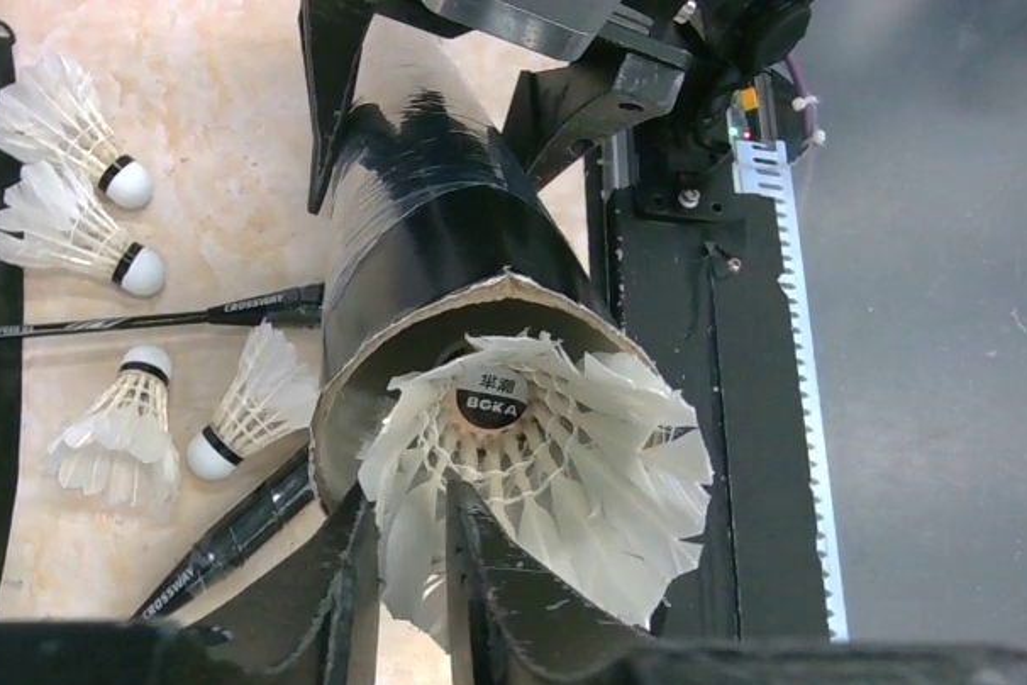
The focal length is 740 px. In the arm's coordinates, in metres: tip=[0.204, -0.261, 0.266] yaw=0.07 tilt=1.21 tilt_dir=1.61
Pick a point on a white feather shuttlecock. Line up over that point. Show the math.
White feather shuttlecock: pixel (266, 406)
Spot straight below the gripper: (411, 501)
Error right in the image ~ -0.056 m
Error up in the image ~ 0.091 m
Image right, in the arm's axes = (cos(yaw), sin(yaw)) = (cos(0.07), sin(0.07)) = (0.998, 0.070)
Image up, in the arm's axes = (-sin(yaw), cos(yaw)) = (-0.070, 0.998)
Move = error right * image right + error up * image up = -0.056 * (0.998, 0.070) + 0.091 * (-0.070, 0.998) = (-0.062, 0.087) m
Target = tip + move = (0.204, -0.261) + (-0.062, 0.087) = (0.142, -0.174) m
Length of the move = sqrt((-0.062)**2 + 0.087**2) = 0.107 m
Lined up to begin with (within 0.02 m)? 0.107 >= 0.02, so no
